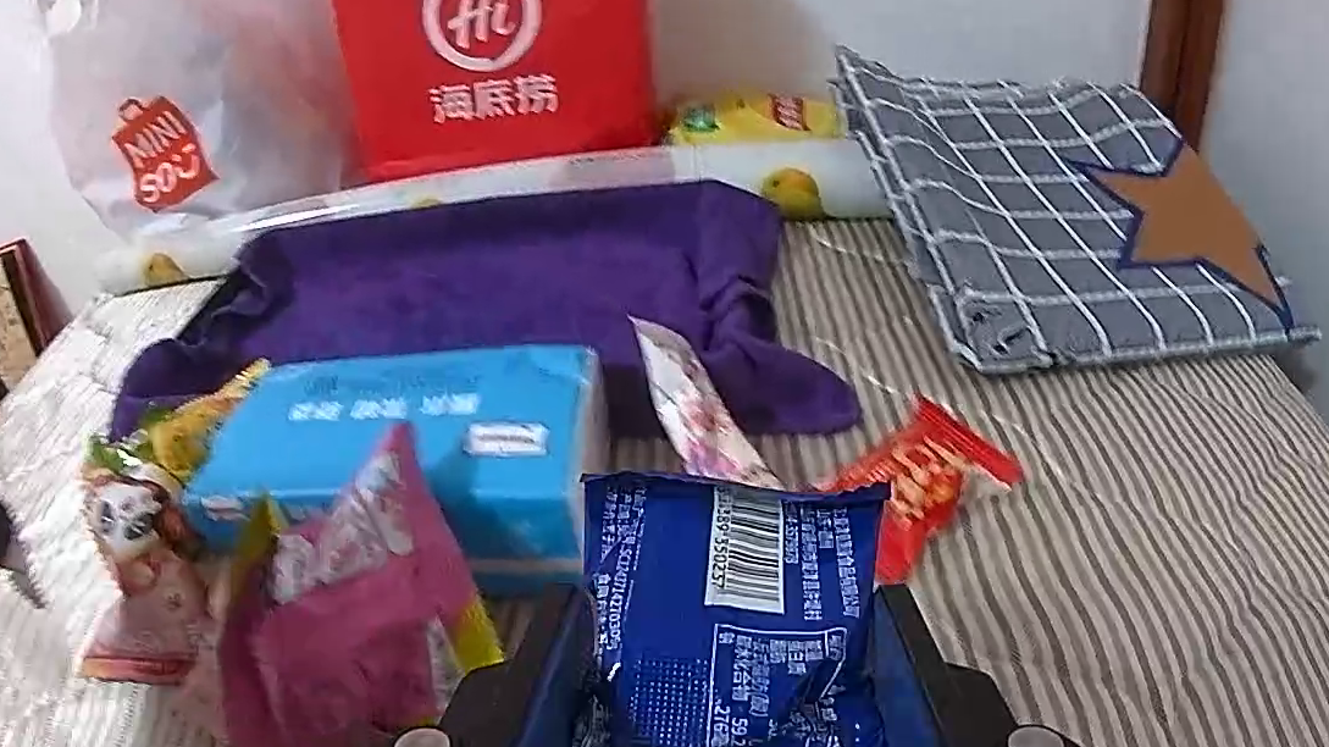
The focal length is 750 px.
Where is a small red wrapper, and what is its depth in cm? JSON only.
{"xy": [923, 481], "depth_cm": 27.4}
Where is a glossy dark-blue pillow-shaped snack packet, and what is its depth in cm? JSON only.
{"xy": [738, 640], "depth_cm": 10.7}
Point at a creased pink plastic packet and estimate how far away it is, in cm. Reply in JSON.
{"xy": [348, 640], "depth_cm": 18.0}
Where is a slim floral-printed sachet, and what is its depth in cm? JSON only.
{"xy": [688, 405], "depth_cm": 28.0}
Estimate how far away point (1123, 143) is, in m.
0.48
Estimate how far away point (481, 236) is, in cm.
47.3
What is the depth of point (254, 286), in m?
0.43
